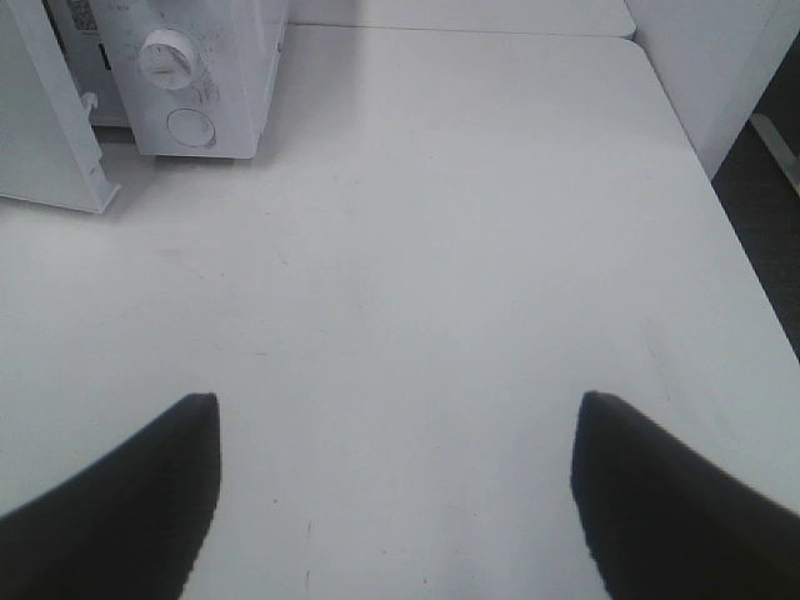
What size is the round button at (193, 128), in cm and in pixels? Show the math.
Actual size ≈ 3.5 cm
Opposite edges: (168, 128), (214, 128)
Apparent size = 214 - 168 = 46 px
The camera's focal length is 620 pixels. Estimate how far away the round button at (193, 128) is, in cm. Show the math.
Depth = focal length × actual size / apparent size = 620 × 3.5 / 46 = 47.2 cm
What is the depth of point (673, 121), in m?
0.609
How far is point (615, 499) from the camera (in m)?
0.103
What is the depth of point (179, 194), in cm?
50.6
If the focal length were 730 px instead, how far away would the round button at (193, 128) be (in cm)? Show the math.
Depth = focal length × actual size / apparent size = 730 × 3.5 / 46 = 55.5 cm
